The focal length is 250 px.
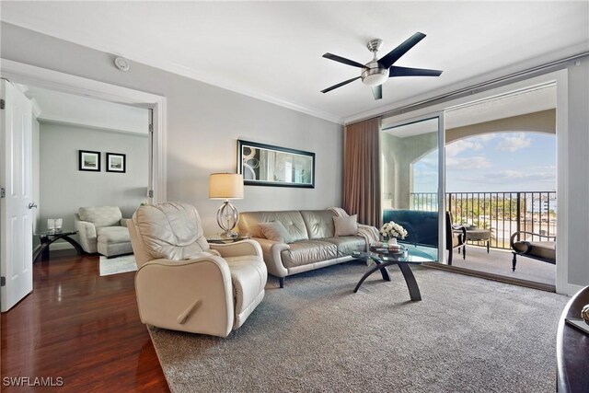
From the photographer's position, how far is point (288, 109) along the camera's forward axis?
4184 mm

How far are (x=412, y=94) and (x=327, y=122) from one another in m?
1.52

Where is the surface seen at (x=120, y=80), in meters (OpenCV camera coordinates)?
(-1.83, -1.22, 2.68)

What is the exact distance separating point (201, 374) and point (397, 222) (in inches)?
147

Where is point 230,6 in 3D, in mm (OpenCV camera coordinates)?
(-523, -1551, 2082)

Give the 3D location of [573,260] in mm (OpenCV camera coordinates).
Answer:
(2891, 667, 2635)

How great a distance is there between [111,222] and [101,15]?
13.0 feet

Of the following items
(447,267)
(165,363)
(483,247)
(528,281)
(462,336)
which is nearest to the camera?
(165,363)

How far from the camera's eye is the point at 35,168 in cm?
453

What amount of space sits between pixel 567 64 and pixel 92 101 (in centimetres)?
625

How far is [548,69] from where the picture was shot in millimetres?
2779

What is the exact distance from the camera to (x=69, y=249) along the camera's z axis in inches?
191

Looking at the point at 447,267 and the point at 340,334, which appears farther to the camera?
the point at 447,267

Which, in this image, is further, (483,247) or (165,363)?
(483,247)

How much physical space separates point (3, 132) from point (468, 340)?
4.08m

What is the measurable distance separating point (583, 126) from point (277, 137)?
3521 mm

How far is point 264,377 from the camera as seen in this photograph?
1.40m

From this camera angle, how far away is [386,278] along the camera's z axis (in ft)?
10.2

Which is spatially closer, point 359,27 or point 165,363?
point 165,363

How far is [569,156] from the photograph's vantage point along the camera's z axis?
105 inches

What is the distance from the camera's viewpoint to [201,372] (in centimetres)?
144

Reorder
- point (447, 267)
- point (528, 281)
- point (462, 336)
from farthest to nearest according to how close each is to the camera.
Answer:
point (447, 267)
point (528, 281)
point (462, 336)

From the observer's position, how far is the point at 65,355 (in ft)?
5.29
